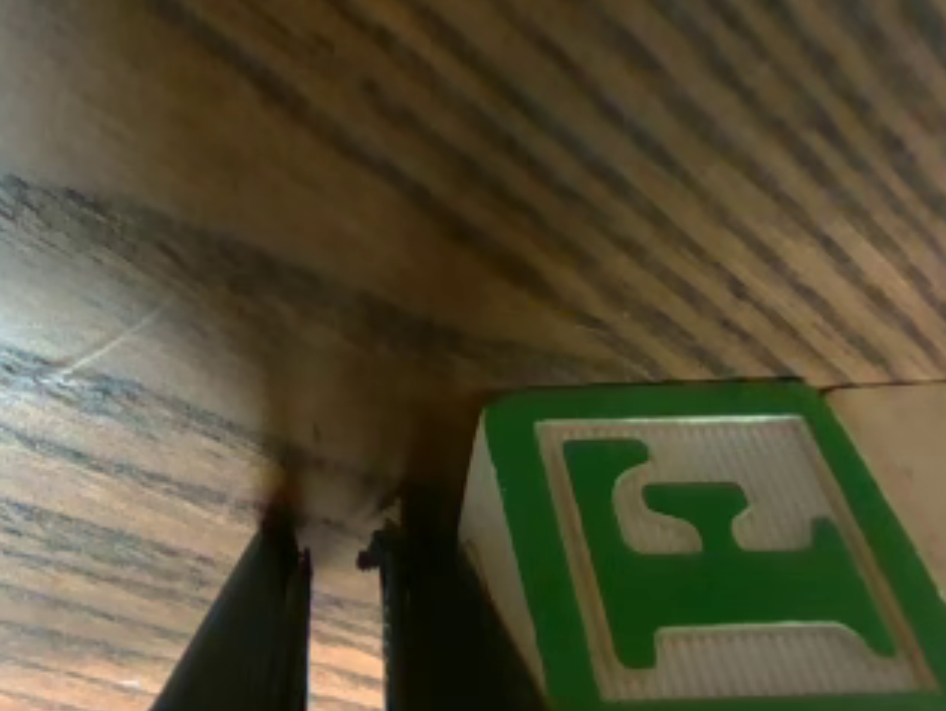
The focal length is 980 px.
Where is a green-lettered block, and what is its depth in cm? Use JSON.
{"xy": [727, 616], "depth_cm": 6.9}
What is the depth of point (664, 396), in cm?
8.1
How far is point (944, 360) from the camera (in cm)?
8.3
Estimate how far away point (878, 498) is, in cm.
7.6
